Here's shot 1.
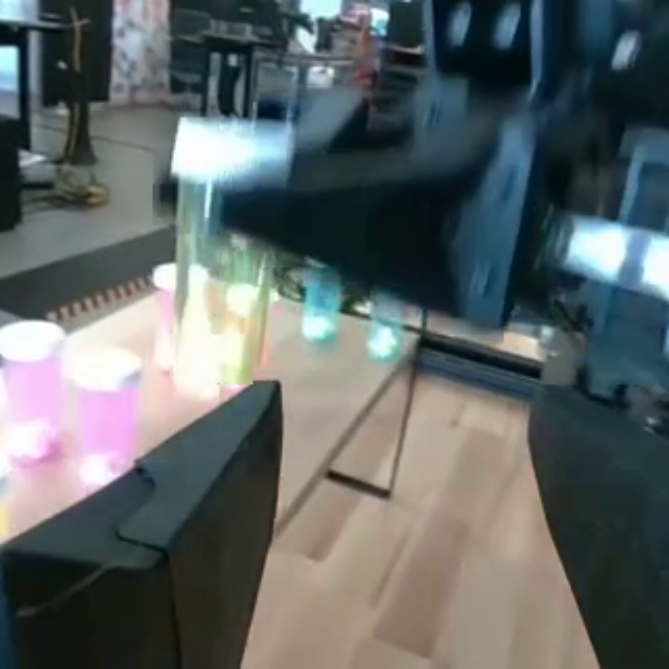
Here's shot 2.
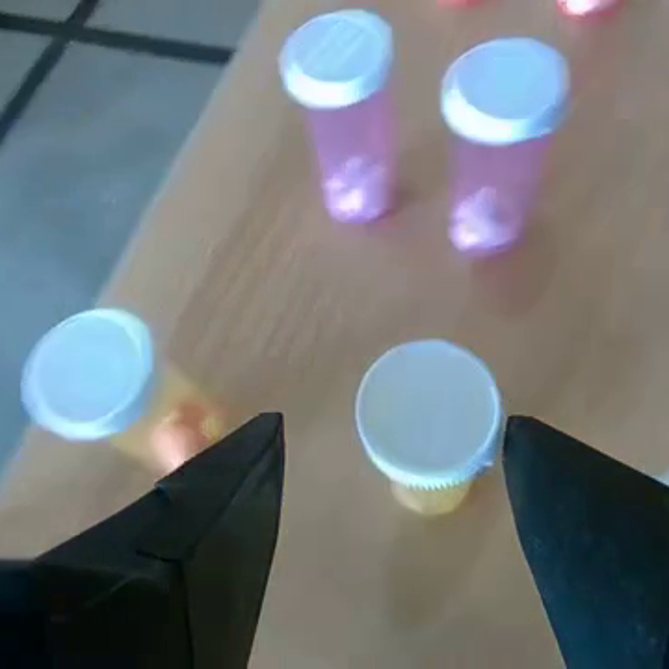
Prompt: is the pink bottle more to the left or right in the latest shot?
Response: right

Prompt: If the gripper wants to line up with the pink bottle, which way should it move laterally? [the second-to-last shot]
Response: left

